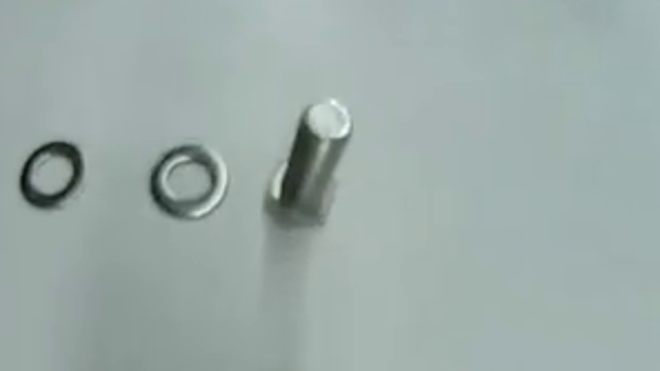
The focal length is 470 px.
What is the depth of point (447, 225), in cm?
22.3
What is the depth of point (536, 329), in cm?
21.5
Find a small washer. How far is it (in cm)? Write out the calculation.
Location: (185, 207)
Edge pixels: (152, 182), (225, 182)
Apparent span = 225 − 152 = 73 px
True span ≈ 3.4 cm
Distance from the camera = focal length × true span / apparent span = 470 × 3.4 / 73 = 21.9 cm
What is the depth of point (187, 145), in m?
0.214
